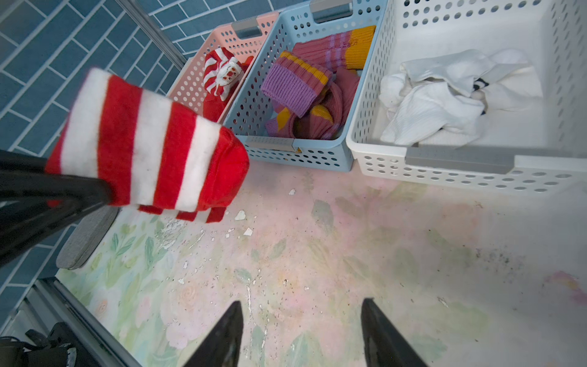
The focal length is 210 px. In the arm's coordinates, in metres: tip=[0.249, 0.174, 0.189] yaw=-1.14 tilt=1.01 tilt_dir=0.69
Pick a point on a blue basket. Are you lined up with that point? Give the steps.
Blue basket: at (276, 148)
Spot straight below the gripper: (356, 309)
Error right in the image ≈ -0.072 m
Error up in the image ≈ 0.181 m
Image right, in the arm's axes = (cos(yaw), sin(yaw)) = (cos(-1.14), sin(-1.14)) = (0.418, -0.909)
Image up, in the arm's axes = (-sin(yaw), cos(yaw)) = (0.909, 0.418)
Move = error right × image right + error up × image up = -0.072 × (0.418, -0.909) + 0.181 × (0.909, 0.418) = (0.134, 0.141) m
New position = tip + move = (0.249, 0.174) + (0.134, 0.141) = (0.383, 0.315) m
Distance to move = √(0.134² + 0.141²) = 0.195 m
Lined up (within 0.02 m)? 0.195 ≥ 0.02, so no
